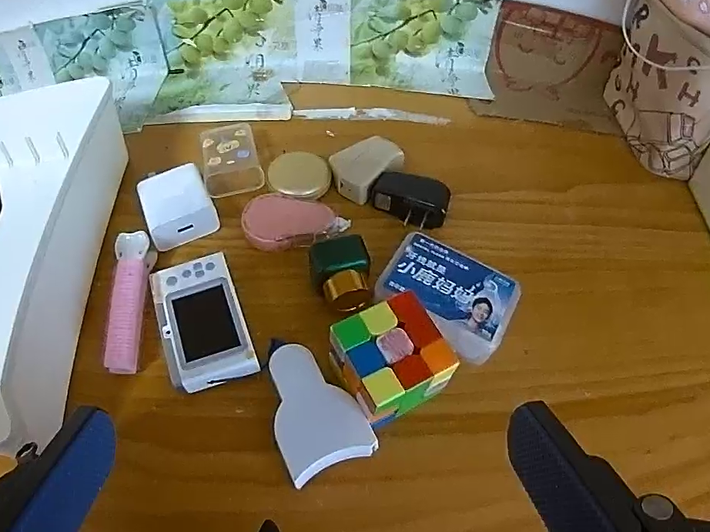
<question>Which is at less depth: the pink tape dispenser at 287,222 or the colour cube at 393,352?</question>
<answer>colour cube</answer>
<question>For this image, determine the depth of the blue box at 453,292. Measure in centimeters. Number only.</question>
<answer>30.0</answer>
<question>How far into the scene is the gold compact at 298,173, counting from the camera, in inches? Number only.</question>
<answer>15.2</answer>
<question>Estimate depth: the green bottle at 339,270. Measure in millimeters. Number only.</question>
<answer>312</answer>
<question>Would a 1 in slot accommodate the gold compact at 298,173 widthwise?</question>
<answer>Nope.</answer>
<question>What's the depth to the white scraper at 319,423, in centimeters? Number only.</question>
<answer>26.7</answer>
